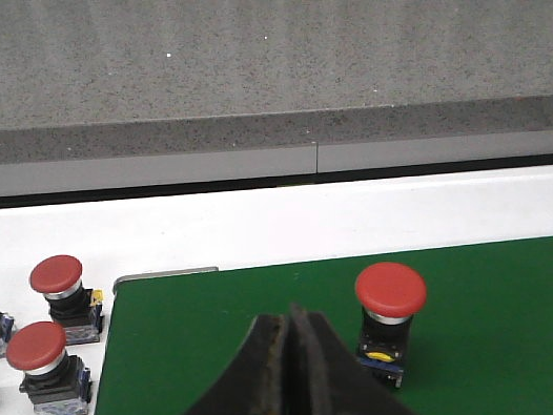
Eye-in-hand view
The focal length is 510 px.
1. Is the red button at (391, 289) less than 0.06 m wide?
yes
2. Relative to the green conveyor belt at (514, 347), how far left/right, up/down and forward/back is the red button at (391, 289), using the camera's directions?
0.09 m to the left, 0.04 m up, 0.05 m back
